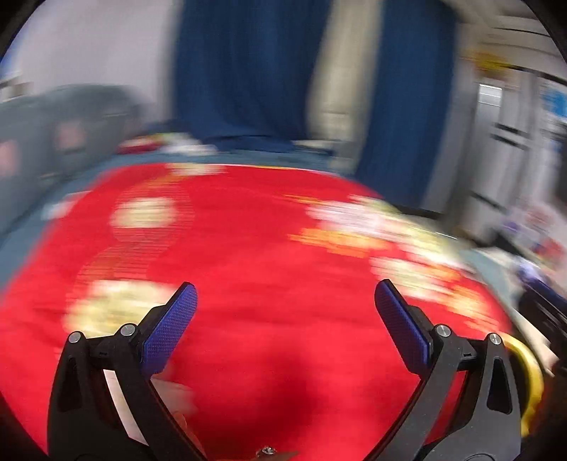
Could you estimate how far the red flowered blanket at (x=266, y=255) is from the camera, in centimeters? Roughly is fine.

29 cm

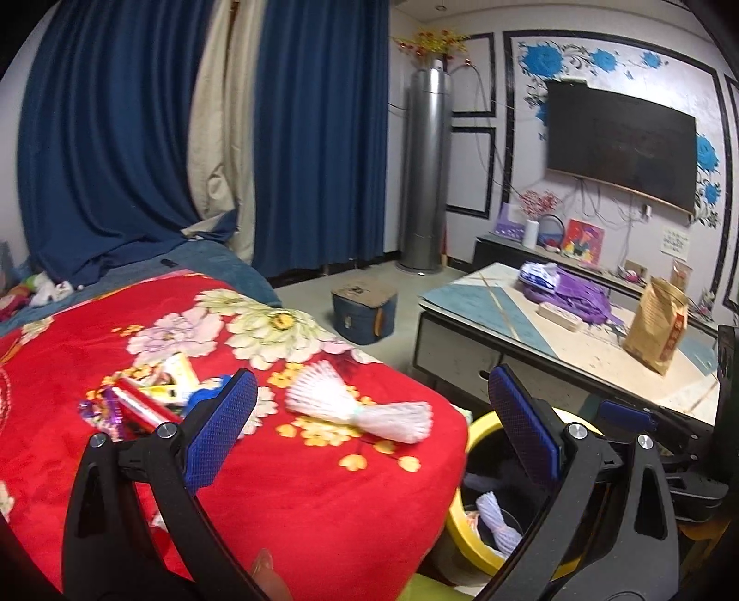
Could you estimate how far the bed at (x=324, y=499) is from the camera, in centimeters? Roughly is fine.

18 cm

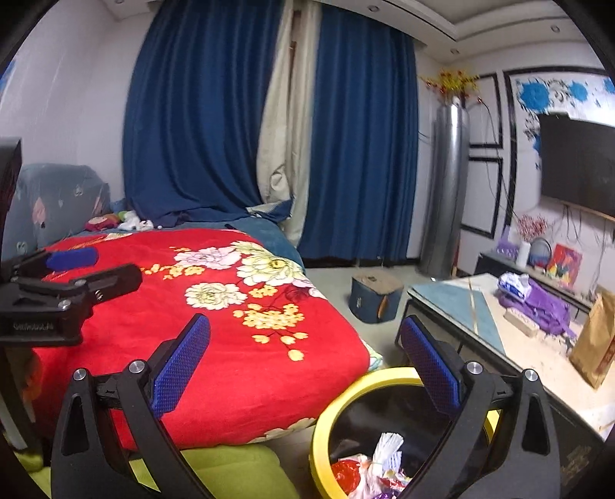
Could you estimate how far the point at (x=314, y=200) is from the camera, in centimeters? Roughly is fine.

198 cm

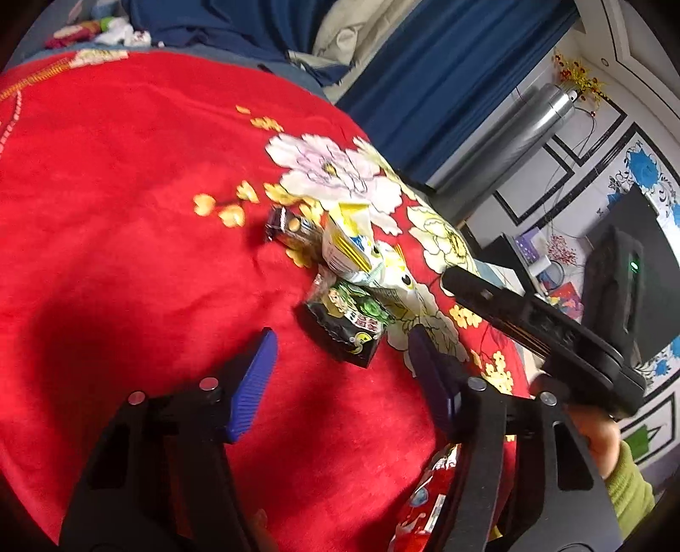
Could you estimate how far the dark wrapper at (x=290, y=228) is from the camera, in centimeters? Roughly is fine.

15 cm

